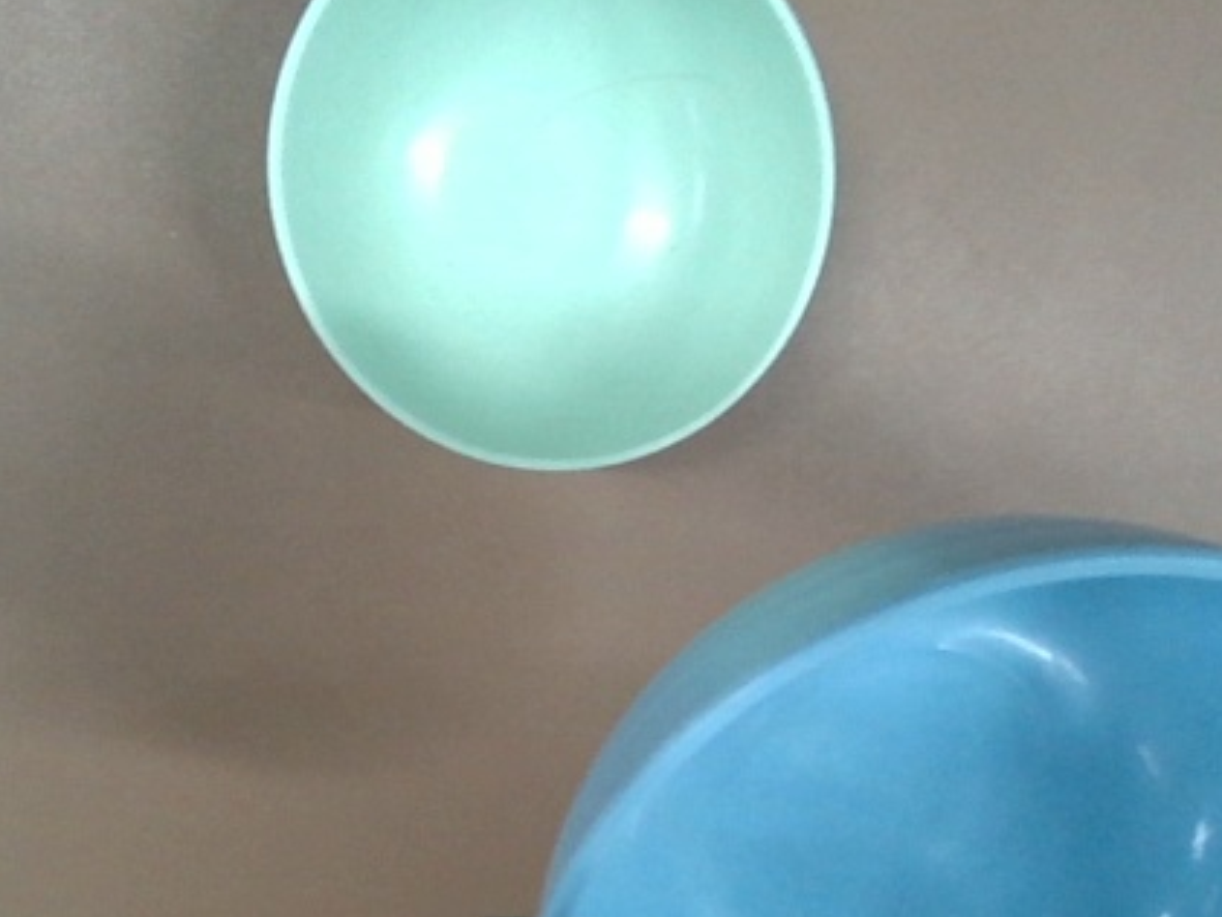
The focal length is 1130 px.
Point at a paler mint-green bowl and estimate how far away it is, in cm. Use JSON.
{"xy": [552, 134], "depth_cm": 30.4}
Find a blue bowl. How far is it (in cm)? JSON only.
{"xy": [1081, 840], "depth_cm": 19.1}
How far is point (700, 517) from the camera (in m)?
0.356
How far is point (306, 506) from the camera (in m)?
0.332
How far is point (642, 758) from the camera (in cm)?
13.1
